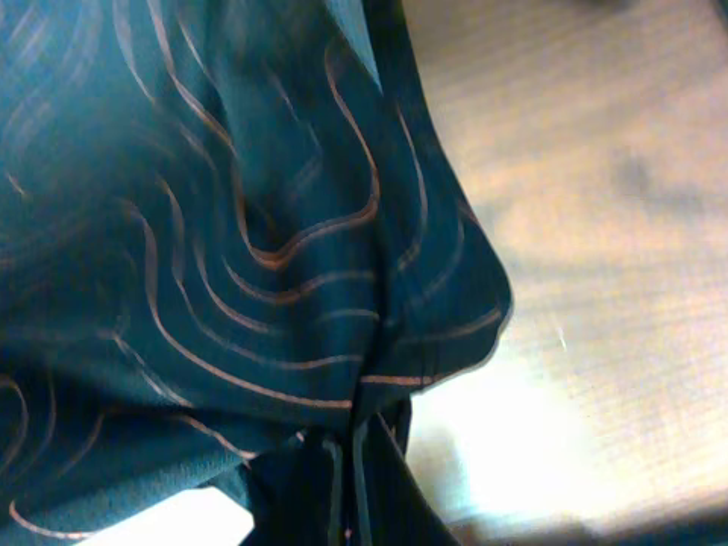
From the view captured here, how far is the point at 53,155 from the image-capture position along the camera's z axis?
19.9 cm

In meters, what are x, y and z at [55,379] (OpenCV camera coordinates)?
(-0.145, 0.050, 0.224)

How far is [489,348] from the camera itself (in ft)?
0.77

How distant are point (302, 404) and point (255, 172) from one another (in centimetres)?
10.5

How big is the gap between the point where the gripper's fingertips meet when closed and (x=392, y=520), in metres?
0.04

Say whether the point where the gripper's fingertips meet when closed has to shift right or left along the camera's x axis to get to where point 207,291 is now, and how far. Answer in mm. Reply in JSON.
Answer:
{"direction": "left", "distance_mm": 66}

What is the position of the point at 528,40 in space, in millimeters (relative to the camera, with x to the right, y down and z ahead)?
(65, -92, 196)

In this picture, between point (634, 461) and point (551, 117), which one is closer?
point (551, 117)

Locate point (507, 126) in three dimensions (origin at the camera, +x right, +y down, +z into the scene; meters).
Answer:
(0.059, -0.061, 0.206)

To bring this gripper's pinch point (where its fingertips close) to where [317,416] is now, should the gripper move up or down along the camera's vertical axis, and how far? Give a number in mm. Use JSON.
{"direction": "down", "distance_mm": 31}

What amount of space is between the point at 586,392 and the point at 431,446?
8.1 cm

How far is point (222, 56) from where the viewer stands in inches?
7.34

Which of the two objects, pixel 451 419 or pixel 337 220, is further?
pixel 451 419

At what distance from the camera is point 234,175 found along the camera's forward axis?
20.1cm

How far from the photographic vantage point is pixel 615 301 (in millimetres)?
231

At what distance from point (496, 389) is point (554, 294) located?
5.3 cm

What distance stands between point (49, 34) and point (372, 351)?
181 millimetres

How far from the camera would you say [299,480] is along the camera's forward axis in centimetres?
6.9

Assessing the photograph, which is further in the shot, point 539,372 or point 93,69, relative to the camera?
point 539,372

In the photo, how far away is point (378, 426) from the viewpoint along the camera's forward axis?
0.08 metres

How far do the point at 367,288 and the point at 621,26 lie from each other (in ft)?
0.48

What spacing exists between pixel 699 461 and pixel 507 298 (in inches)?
5.58

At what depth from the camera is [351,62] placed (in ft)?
0.63

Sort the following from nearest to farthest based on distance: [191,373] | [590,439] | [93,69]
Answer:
1. [93,69]
2. [191,373]
3. [590,439]

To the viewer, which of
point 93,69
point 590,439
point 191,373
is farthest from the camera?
point 590,439

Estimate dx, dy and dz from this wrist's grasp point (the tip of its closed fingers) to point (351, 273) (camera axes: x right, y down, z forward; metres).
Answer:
(-0.002, -0.034, 0.115)

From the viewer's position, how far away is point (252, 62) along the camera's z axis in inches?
7.42
